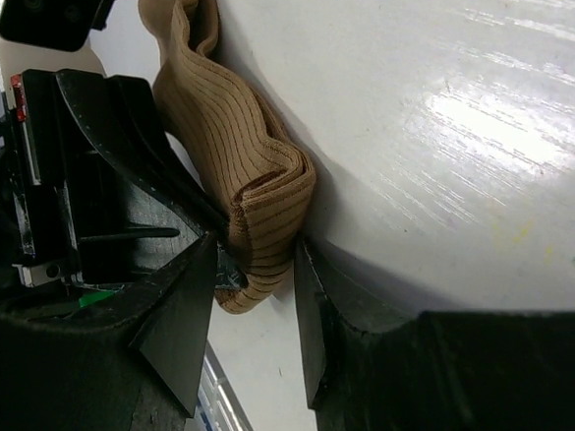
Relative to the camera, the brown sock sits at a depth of 15.1 centimeters.
